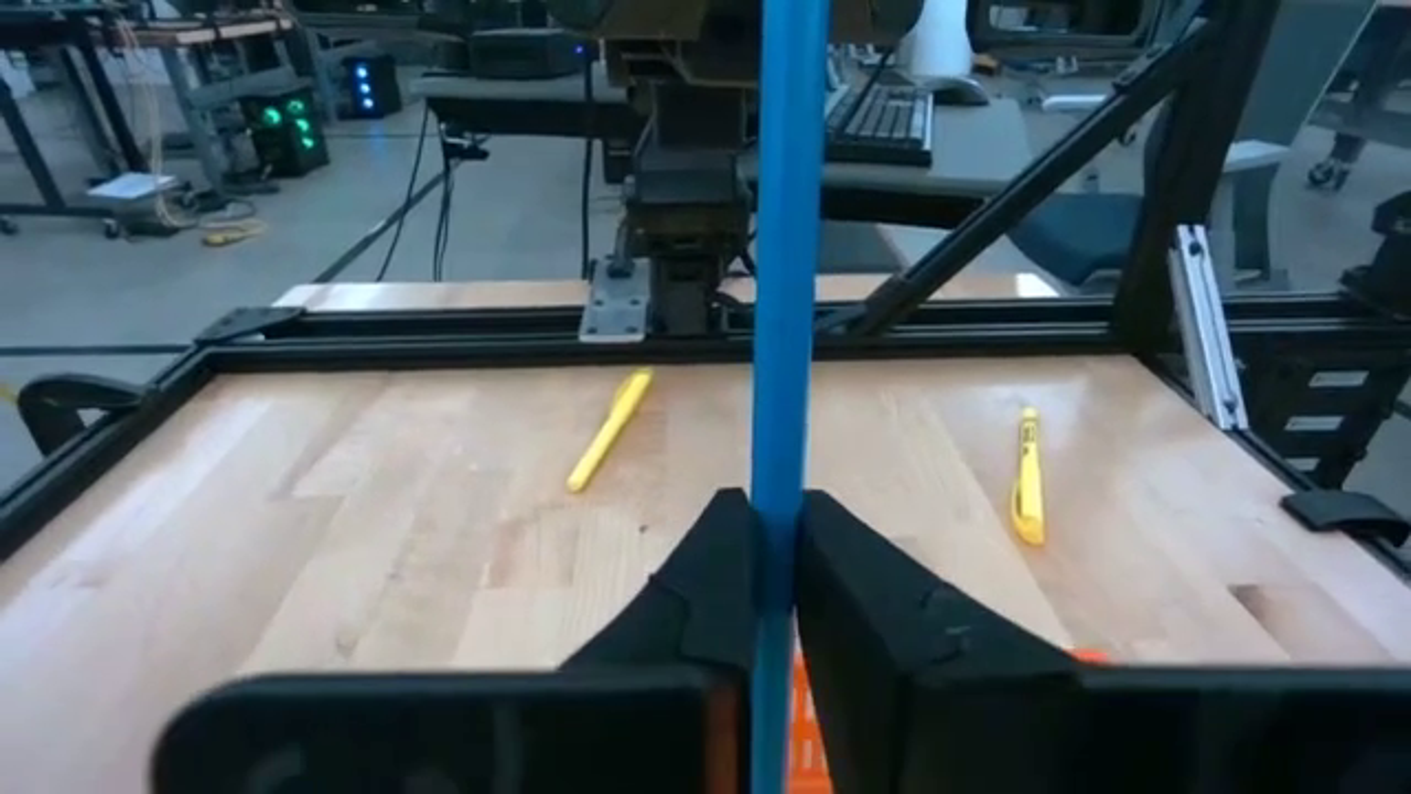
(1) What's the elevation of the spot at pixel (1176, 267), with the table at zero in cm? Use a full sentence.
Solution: Relative to the table, the height of the spot at pixel (1176, 267) is 7.6 cm.
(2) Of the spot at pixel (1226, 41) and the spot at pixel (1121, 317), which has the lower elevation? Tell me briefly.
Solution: The one that's lower is the spot at pixel (1121, 317).
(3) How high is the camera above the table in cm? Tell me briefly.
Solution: The camera is 27.1 cm above the table.
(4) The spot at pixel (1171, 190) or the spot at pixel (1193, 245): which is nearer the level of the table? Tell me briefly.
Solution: The one that's lower is the spot at pixel (1193, 245).
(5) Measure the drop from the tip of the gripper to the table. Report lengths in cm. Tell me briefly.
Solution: The fingertips are 19.6 cm off the table.
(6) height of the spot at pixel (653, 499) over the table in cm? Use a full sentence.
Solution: Measured up from the table, the spot at pixel (653, 499) is at 0.0 cm.
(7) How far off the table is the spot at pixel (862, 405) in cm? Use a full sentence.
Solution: Measured up from the table, the spot at pixel (862, 405) is at 0.0 cm.
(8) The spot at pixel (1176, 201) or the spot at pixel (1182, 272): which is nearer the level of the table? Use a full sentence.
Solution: Of the spot at pixel (1176, 201) and the spot at pixel (1182, 272), the spot at pixel (1182, 272) is lower.
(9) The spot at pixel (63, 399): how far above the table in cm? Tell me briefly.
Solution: The spot at pixel (63, 399) is 2.6 cm above the table.
